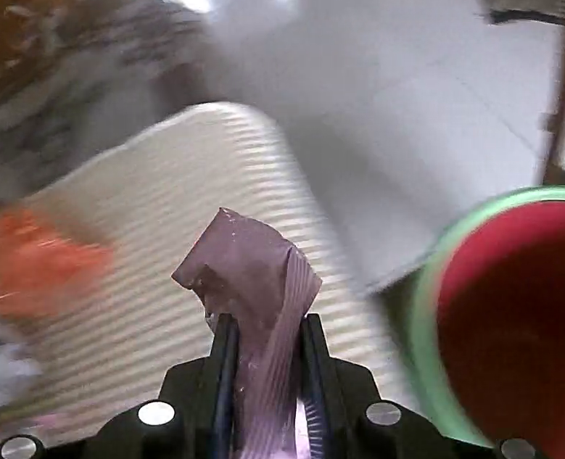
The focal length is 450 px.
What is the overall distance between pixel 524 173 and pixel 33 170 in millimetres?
1127

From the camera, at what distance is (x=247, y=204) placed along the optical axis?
317mm

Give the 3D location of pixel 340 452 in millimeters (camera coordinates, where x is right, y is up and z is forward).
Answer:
(10, -39, 70)

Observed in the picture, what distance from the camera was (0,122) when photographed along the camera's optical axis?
562 mm

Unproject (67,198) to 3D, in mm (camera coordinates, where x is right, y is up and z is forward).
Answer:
(-206, 29, 393)

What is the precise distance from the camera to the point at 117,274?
1.057ft

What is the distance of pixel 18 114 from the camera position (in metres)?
0.548

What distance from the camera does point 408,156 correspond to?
121.2 centimetres

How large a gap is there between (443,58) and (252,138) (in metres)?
1.282

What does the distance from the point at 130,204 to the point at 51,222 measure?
0.097 m

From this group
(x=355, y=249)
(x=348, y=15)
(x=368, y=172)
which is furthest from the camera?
(x=348, y=15)

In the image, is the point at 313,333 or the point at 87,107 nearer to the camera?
the point at 313,333

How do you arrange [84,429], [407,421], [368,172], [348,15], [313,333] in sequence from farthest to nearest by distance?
[348,15], [368,172], [84,429], [313,333], [407,421]

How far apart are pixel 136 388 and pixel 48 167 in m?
0.294

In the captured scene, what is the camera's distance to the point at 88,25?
640mm

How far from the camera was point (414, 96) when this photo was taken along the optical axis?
4.341 ft

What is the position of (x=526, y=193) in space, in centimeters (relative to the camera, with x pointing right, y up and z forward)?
(20.6, 2.9, 33.6)

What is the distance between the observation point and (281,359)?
0.104 m

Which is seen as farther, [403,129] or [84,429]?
[403,129]

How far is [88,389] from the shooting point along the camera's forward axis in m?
0.277

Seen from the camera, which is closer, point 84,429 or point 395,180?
point 84,429

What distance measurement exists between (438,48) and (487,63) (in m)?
0.192

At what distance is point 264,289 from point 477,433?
22.0 cm
